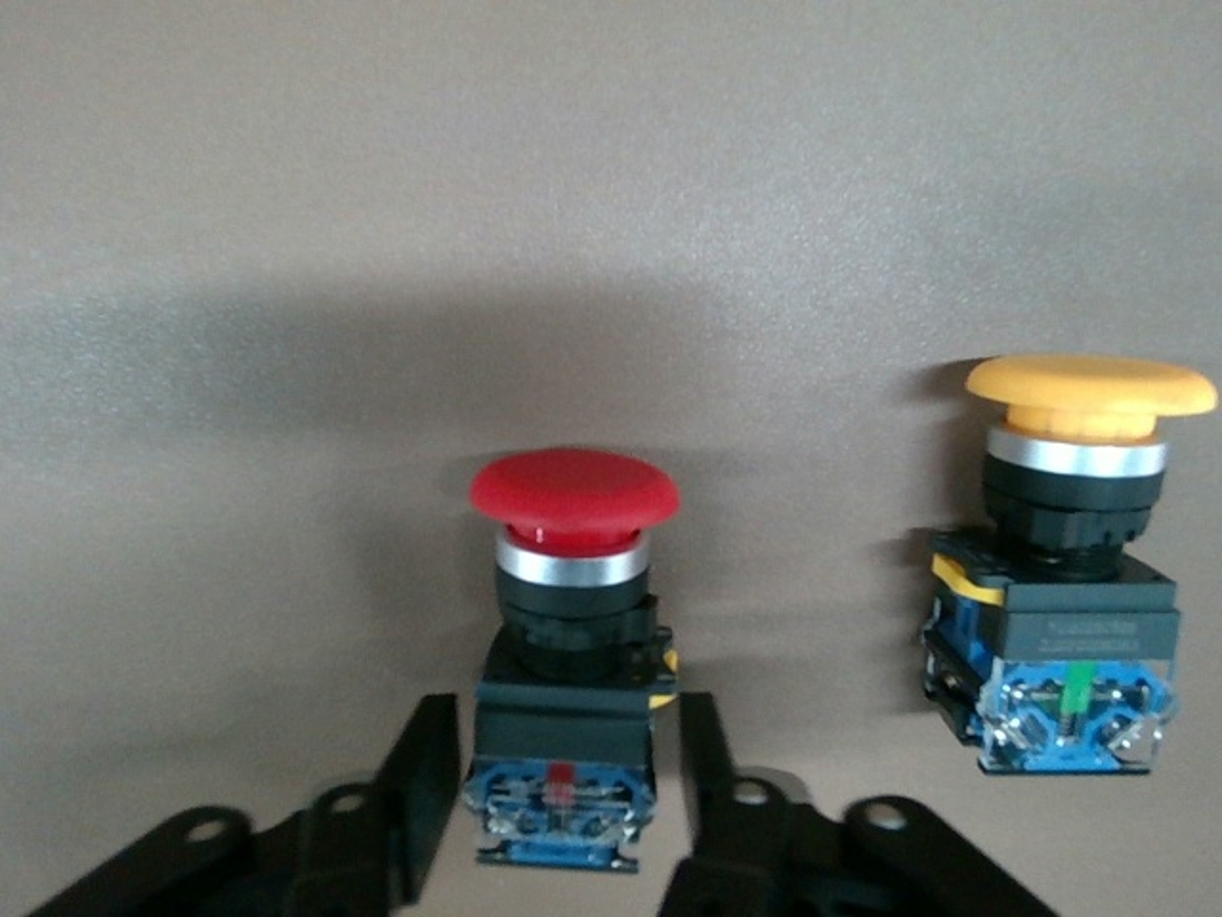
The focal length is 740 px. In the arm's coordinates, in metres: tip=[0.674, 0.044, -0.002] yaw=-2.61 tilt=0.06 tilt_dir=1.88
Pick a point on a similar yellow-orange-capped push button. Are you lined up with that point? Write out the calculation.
Similar yellow-orange-capped push button: pixel (1070, 575)
Spot straight below the gripper: (566, 730)
Gap right in the picture ≈ 0.094 m
Gap up in the picture ≈ 0.042 m
Picture right, in the arm's axes = (cos(yaw), sin(yaw)) = (cos(-2.61), sin(-2.61)) = (-0.862, -0.507)
Picture up, in the arm's axes = (-sin(yaw), cos(yaw)) = (0.507, -0.862)
Move = gap right × picture right + gap up × picture up = 0.094 × (-0.862, -0.507) + 0.042 × (0.507, -0.862) = (-0.060, -0.084) m
New position = tip + move = (0.674, 0.044) + (-0.060, -0.084) = (0.614, -0.040) m
Distance to move = √((-0.060)² + (-0.084)²) = 0.103 m
Lined up (within 0.02 m)? 0.103 ≥ 0.02, so no
